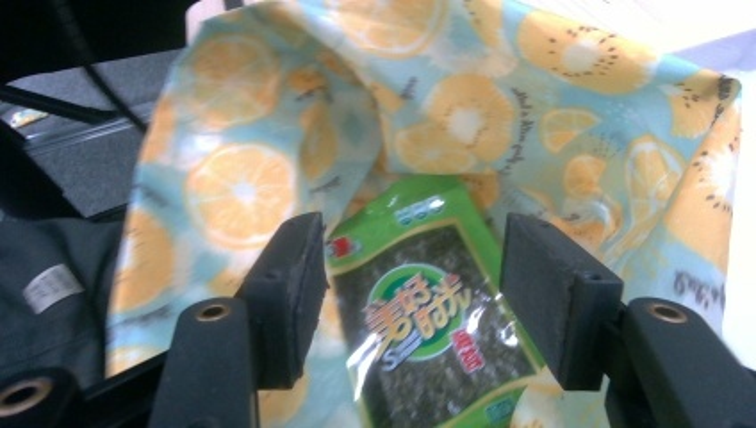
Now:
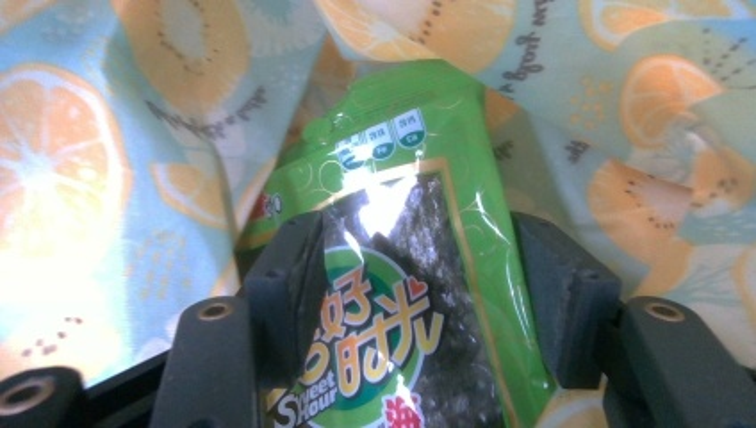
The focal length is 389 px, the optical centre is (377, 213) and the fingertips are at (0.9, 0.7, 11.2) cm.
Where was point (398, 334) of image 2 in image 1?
[449, 302]
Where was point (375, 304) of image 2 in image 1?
[432, 290]
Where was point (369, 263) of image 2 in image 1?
[424, 271]
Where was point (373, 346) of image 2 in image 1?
[437, 310]
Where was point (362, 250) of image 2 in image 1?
[418, 265]
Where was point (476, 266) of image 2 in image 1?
[484, 263]
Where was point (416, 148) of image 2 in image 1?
[440, 214]
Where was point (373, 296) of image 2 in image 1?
[430, 287]
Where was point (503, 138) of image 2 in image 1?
[488, 215]
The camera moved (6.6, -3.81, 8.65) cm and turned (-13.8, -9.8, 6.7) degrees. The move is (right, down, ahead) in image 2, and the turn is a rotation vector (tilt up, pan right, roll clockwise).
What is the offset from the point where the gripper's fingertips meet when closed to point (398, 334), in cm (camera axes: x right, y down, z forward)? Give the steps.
In image 1: (449, 302)
Lens distortion: small
With the camera's turn undone = (449, 302) rotated by (13.8, 9.8, -6.7) degrees = (523, 196)
Parallax in y = 196 - 334 = -138 px
Pixels from centre = 196 - 213 = -17 px
Depth = (focal length * move down - pixels from centre * move ahead) / parallax = (389 * (-3.81) - (-17) * 8.65) / (-138) = (-1482.09 - (-147.05)) / (-138) = -1335.04 / (-138) = 9.7 cm
Right of the camera = (x - centre x) * depth / focal length = (398 - 377) * 9.7 / 389 = 0.5 cm
Down from the camera = (y - centre y) * depth / focal length = (334 - 213) * 9.7 / 389 = 3.0 cm
From the fingertips = (right, down, depth) - fingertips = (0.5, 3.0, 9.7) - (0.9, 0.7, 11.2) = (-0.4, 2.3, -1.5) cm
Between the fingers? maybe
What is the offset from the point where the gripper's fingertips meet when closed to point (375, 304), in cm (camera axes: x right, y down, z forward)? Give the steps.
In image 1: (432, 290)
Lens distortion: small
With the camera's turn undone = (432, 290) rotated by (13.8, 9.8, -6.7) degrees = (504, 185)
Parallax in x = 504 - 375 = 129 px
Pixels from centre = 504 - 377 = 127 px
Depth = (focal length * move right - pixels from centre * move ahead) / parallax = (389 * 6.6 - 127 * 8.65) / 129 = (2567.4 - 1098.55) / 129 = 1468.85 / 129 = 11.4 cm
Right of the camera = (x - centre x) * depth / focal length = (375 - 377) * 11.4 / 389 = -0.1 cm
Down from the camera = (y - centre y) * depth / focal length = (304 - 213) * 11.4 / 389 = 2.7 cm
From the fingertips = (right, down, depth) - fingertips = (-0.1, 2.7, 11.4) - (0.9, 0.7, 11.2) = (-1.0, 2.0, 0.2) cm
Between the fingers? no
